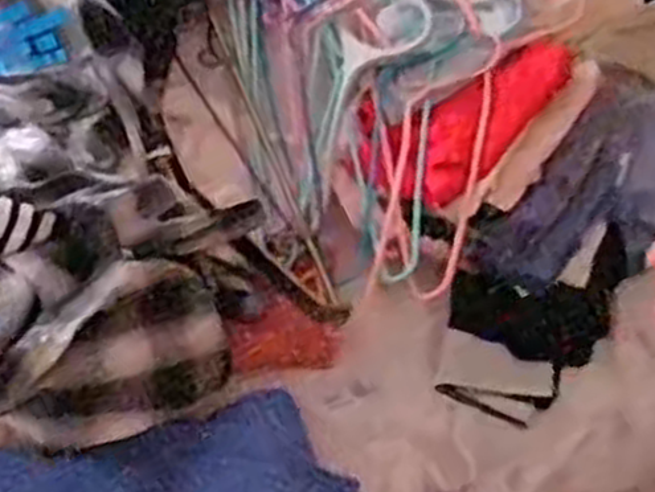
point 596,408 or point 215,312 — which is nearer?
point 215,312

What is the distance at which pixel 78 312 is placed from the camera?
820 mm

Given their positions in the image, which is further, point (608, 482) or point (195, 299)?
point (608, 482)

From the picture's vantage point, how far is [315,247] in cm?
100.7

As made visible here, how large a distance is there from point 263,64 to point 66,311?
1.326 ft

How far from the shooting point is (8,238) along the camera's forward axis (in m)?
0.852

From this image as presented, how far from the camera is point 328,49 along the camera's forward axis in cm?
109.4

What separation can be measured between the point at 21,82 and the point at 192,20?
265mm

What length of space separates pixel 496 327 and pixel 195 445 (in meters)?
0.310

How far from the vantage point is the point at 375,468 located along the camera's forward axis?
37.71 inches

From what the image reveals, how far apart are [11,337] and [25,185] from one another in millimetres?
138

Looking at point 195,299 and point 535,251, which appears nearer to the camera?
point 195,299

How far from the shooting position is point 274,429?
0.931 metres

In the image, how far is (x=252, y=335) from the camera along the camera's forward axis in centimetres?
93.5

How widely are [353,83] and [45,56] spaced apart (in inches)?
12.13

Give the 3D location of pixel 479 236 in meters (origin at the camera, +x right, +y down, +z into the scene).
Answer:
(0.143, -0.009, 1.005)

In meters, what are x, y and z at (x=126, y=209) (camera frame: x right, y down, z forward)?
(-0.171, -0.031, 0.881)

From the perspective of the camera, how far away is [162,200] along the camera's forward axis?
2.958 ft

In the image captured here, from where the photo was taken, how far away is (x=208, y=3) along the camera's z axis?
45.60 inches

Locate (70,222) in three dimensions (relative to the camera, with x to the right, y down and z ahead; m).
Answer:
(-0.214, -0.019, 0.859)

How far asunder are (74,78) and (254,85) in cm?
21.0
